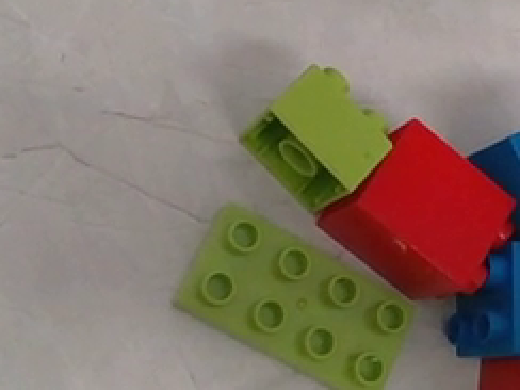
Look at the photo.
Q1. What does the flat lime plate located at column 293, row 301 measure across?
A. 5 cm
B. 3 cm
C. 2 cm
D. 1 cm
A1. B. 3 cm

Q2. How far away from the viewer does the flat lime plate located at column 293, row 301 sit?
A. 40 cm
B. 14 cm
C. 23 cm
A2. C. 23 cm

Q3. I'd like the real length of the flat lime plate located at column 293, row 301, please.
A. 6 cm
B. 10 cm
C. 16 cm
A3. A. 6 cm

